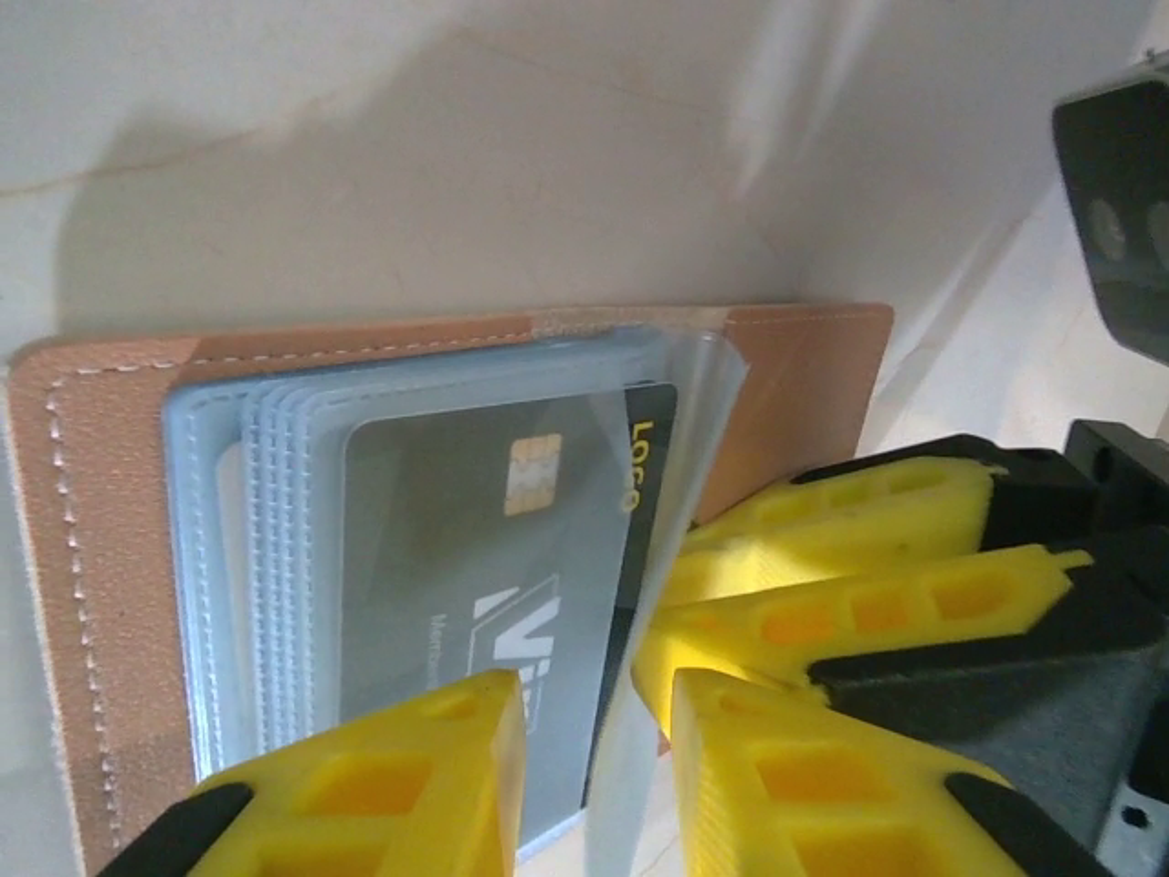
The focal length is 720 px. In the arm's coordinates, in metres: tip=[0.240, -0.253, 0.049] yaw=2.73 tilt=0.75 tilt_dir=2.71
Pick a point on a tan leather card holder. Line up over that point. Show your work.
Tan leather card holder: at (86, 397)
Going straight down, the gripper lands at: (511, 634)
Gap right in the picture ~ -0.040 m
Gap up in the picture ~ 0.047 m
Picture right, in the arm's axes = (cos(yaw), sin(yaw)) = (cos(2.73), sin(2.73)) = (-0.916, 0.400)
Picture up, in the arm's axes = (-sin(yaw), cos(yaw)) = (-0.400, -0.916)
Move = gap right * picture right + gap up * picture up = -0.040 * (-0.916, 0.400) + 0.047 * (-0.400, -0.916) = (0.018, -0.059) m
Target = tip + move = (0.240, -0.253) + (0.018, -0.059) = (0.258, -0.312) m
Length of the move = sqrt(0.018**2 + (-0.059)**2) = 0.062 m
Lined up before the move (within 0.02 m)? 0.062 >= 0.02, so no
